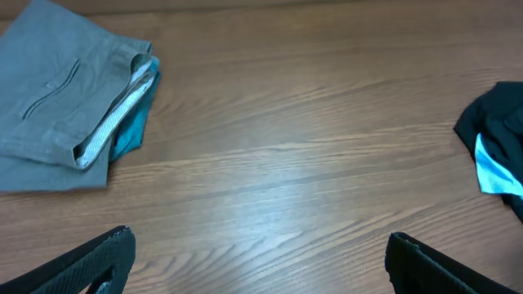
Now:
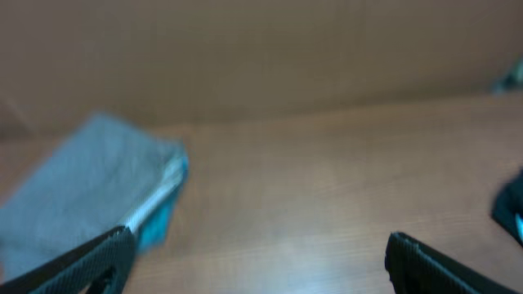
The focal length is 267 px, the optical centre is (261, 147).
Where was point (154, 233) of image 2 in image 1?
[129, 137]
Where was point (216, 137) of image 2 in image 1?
[189, 31]
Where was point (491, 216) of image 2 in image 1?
[454, 130]
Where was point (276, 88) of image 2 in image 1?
out of view
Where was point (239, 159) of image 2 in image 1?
[216, 59]
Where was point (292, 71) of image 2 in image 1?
out of view
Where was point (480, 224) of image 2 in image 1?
[442, 136]
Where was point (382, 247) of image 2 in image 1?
[351, 155]
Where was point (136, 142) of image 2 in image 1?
[93, 36]
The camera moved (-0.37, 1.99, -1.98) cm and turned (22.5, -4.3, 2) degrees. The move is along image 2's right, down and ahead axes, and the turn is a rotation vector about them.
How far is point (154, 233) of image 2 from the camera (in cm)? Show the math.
Match in image 1: (129, 137)
Lens distortion: small
With the camera's turn undone = (129, 137) rotated by (-22.5, 4.3, -2) degrees = (147, 249)
Parallax in y = 249 − 233 = 16 px
Pixels from centre = 249 − 147 = 102 px
Depth = (focal length × move down − pixels from centre × move ahead) / parallax = (267 × 1.99 − 102 × (-1.98)) / 16 = (531.33 − (-201.96)) / 16 = 733.29 / 16 = 45.8 cm
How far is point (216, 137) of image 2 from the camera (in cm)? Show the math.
Match in image 1: (189, 31)
Lens distortion: small
With the camera's turn undone = (189, 31) rotated by (-22.5, 4.3, -2) degrees = (213, 145)
Parallax in y = 145 − 137 = 8 px, too small to triangulate
Depth ≈ 68.6 cm
